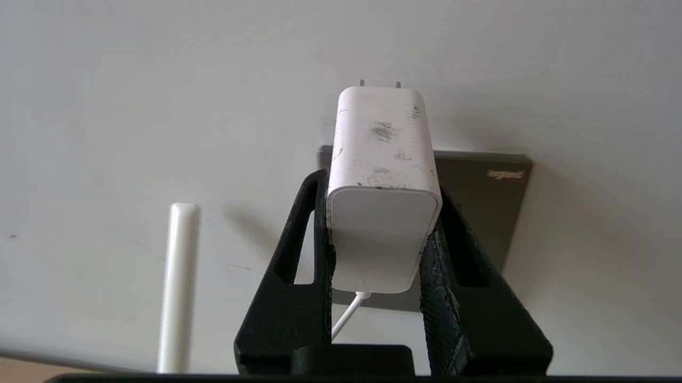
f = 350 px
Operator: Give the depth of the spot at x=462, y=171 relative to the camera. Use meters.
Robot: about 0.131 m
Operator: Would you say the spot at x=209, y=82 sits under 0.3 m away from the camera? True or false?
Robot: true
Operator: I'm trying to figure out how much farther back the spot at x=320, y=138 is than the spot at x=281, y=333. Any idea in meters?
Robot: about 0.074 m
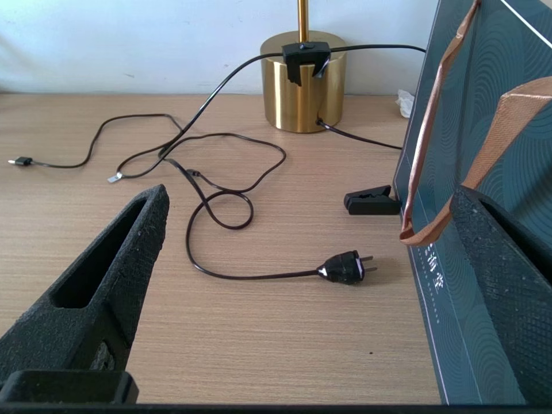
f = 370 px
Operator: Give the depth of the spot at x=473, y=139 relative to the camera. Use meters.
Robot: about 0.245 m
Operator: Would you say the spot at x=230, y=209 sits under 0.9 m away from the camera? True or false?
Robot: true
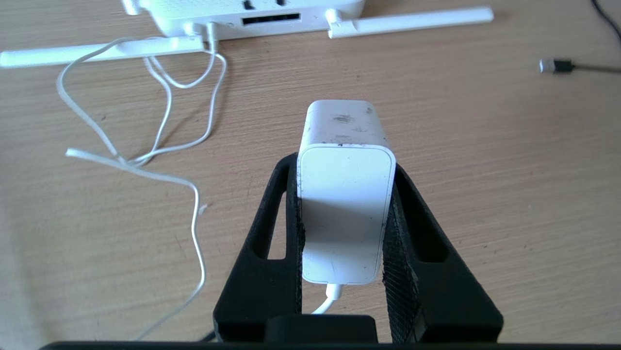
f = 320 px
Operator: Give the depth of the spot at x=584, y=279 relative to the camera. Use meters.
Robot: about 0.264 m
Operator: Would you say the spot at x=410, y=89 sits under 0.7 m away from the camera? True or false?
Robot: true
